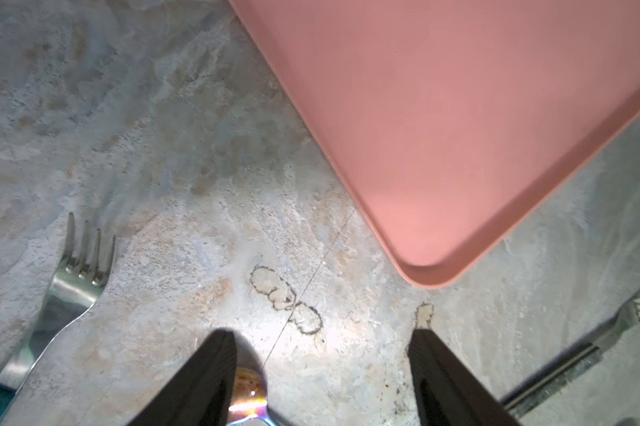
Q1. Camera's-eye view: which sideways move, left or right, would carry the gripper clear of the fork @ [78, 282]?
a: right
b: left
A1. a

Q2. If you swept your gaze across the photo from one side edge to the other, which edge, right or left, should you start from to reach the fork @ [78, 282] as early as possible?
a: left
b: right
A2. a

